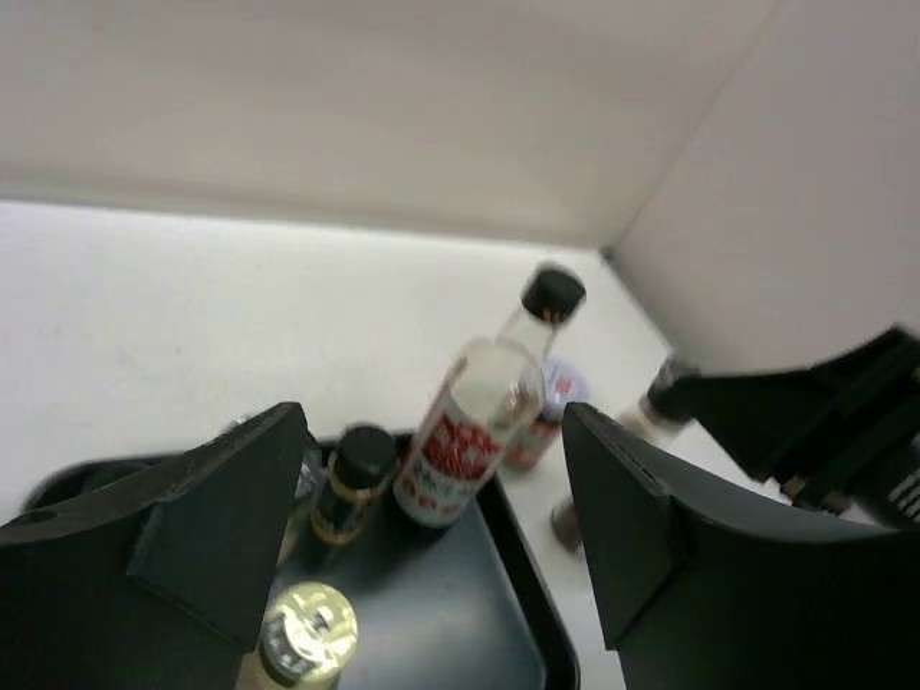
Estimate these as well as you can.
Seen from the wrist camera, the pale-lidded jar is offset from the fingertips by 6.6 centimetres to the left.
Seen from the wrist camera, the tall bottle at column 467, row 447 is offset from the fingertips by 1.7 centimetres to the right.
Seen from the wrist camera, the small dark bottle at column 352, row 482 is offset from the fingertips by 5.8 centimetres to the left.
The approach depth from the fingertips to the small dark bottle at column 352, row 482 is about 8.4 centimetres.
